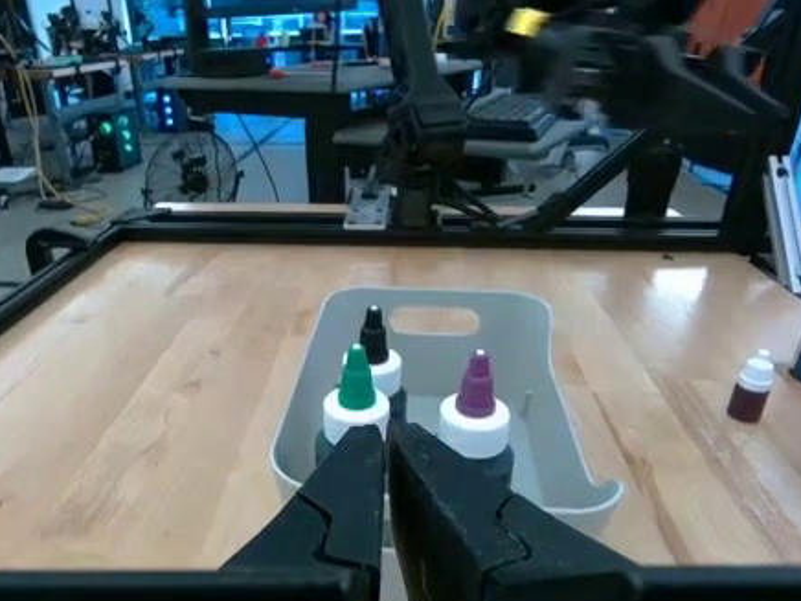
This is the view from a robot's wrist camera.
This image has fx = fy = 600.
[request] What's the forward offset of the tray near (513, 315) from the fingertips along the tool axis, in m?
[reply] 0.260 m
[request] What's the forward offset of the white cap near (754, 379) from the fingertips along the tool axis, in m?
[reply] 0.253 m
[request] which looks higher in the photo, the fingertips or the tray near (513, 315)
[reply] the tray near (513, 315)
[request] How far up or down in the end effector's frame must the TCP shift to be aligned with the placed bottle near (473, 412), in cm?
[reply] 5.6 cm down
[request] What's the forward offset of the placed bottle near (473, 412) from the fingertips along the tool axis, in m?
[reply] 0.117 m
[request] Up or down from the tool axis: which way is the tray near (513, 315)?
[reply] down
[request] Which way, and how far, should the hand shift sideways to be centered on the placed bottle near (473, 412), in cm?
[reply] 4.9 cm to the right
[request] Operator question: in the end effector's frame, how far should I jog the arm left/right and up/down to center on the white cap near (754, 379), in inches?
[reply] 10.5 in to the right / 4.1 in down
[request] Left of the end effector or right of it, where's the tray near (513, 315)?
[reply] right
